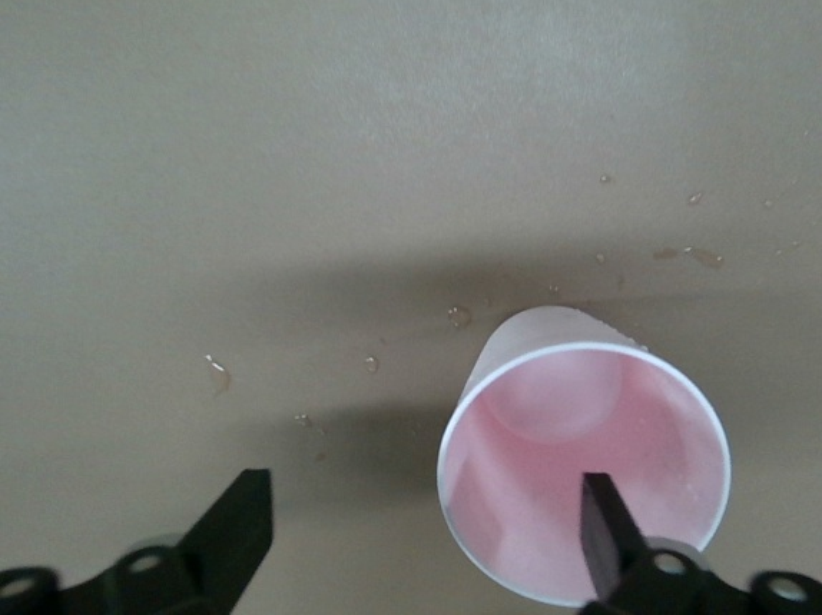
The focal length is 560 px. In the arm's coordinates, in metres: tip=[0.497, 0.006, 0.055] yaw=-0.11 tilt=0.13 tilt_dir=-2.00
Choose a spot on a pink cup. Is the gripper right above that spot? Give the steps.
Pink cup: pixel (564, 399)
Where the gripper would land: (444, 394)
Error right in the picture ≈ 0.049 m
Error up in the picture ≈ -0.002 m
Picture right, in the arm's axes = (cos(yaw), sin(yaw)) = (cos(-0.11), sin(-0.11)) = (0.994, -0.110)
Picture up, in the arm's axes = (-sin(yaw), cos(yaw)) = (0.110, 0.994)
Move = error right * picture right + error up * picture up = 0.049 * (0.994, -0.110) + (-0.002) * (0.110, 0.994) = (0.048, -0.007) m
Goal = tip + move = (0.497, 0.006) + (0.048, -0.007) = (0.545, -0.001) m
Length of the move = sqrt(0.048^2 + (-0.007)^2) = 0.049 m
Lined up (within 0.02 m)? 0.049 >= 0.02, so no
